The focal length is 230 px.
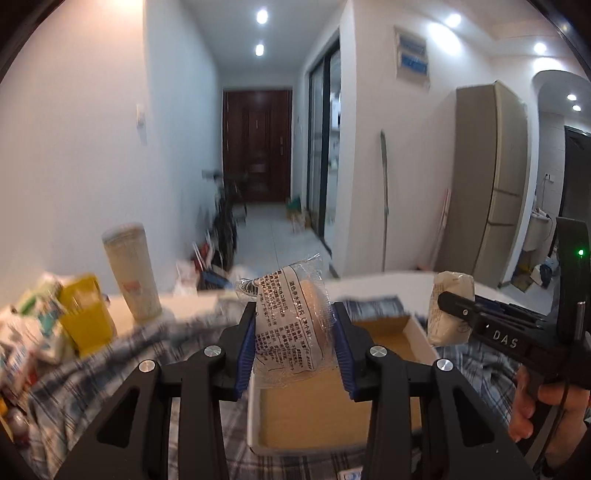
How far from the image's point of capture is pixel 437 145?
137.7cm

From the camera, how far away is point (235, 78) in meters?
3.03

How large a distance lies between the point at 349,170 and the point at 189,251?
4.838ft

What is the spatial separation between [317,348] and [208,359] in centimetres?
5.5

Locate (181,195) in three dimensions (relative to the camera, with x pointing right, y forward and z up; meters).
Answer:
(-0.935, 1.677, 0.440)

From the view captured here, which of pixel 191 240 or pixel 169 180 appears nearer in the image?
pixel 169 180

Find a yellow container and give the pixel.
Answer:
[86,321]

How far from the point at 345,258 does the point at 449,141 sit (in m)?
1.32

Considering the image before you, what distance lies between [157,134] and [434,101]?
198.3 centimetres

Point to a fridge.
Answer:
(488, 177)

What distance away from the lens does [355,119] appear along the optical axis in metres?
1.26

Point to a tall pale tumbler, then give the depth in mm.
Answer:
(129,273), 299 mm

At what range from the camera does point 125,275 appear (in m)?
0.30

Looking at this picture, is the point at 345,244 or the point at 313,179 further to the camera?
the point at 313,179

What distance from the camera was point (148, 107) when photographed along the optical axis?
2.960 feet

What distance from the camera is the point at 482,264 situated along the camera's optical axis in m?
1.27

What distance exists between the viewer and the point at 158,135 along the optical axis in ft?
3.69

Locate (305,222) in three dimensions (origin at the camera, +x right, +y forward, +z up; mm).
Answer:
(134, 2976, 346)

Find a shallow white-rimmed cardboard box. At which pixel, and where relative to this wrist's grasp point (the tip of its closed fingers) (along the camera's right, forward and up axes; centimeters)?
(313, 409), offset (2.3, 9.7, -16.2)

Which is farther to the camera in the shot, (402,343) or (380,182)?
(380,182)

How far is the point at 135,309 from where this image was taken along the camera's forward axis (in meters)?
0.33

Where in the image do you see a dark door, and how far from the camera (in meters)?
[256,147], 3.659 meters
